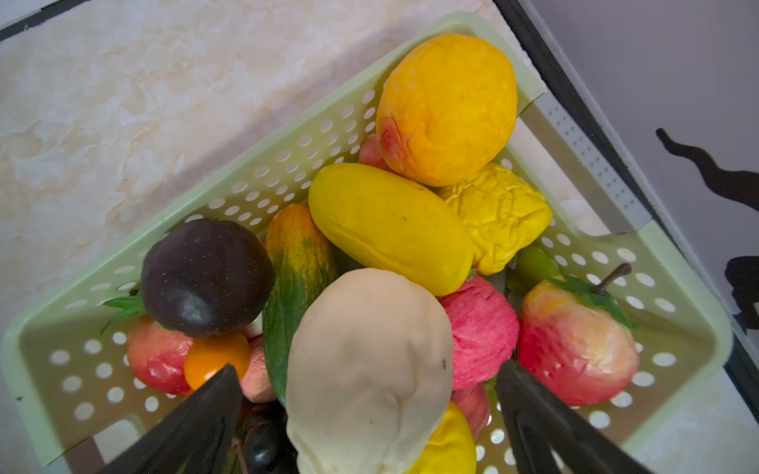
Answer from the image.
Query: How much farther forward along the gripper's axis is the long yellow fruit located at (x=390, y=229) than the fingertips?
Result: About 57 millimeters.
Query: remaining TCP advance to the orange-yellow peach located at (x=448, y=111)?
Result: About 68 millimeters.
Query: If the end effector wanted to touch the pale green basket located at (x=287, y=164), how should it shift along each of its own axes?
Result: Shift 47 millimeters to the left, 46 millimeters up and 98 millimeters forward.
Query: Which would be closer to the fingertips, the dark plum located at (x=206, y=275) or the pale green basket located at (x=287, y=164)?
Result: The dark plum.
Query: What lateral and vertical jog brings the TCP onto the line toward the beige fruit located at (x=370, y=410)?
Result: Right: 1 millimeter, then down: 4 millimeters.
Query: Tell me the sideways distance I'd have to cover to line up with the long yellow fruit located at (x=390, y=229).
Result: Right: 12 millimeters.
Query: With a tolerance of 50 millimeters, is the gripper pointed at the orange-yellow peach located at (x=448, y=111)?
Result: No.
